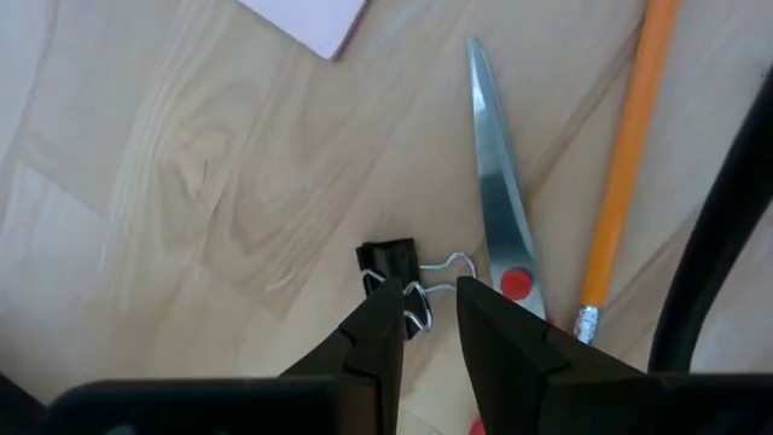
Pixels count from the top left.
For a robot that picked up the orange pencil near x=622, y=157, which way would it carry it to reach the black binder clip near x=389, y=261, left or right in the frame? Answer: left
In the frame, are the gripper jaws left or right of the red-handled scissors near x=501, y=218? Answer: left
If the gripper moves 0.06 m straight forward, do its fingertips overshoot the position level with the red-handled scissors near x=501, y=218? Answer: yes
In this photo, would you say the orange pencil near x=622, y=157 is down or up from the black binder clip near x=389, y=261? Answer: up
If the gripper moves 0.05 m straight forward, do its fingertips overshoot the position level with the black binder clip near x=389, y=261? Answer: yes
